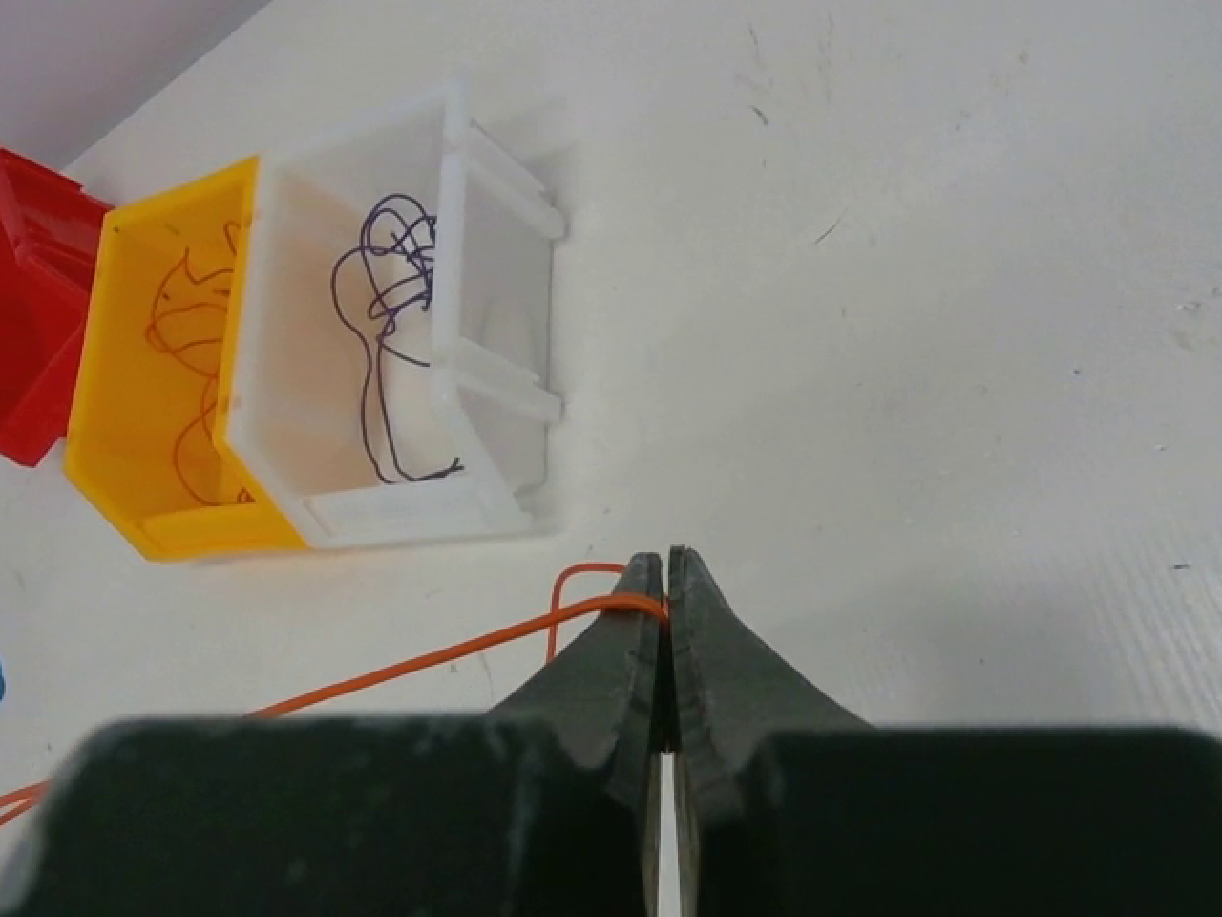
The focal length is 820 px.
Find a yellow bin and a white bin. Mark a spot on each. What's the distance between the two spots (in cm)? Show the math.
Yellow bin: pixel (182, 505), depth ≈ 43.6 cm
White bin: pixel (468, 409), depth ≈ 30.5 cm
Offset across the image ≈ 18.9 cm
Depth offset = 43.6 - 30.5 = 13.1 cm
Distance = √(offset across the image² + depth offset²) = √(18.9² + 13.1²) = 23.0 cm
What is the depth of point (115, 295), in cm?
42.0
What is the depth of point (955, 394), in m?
0.295
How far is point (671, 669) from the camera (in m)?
0.095
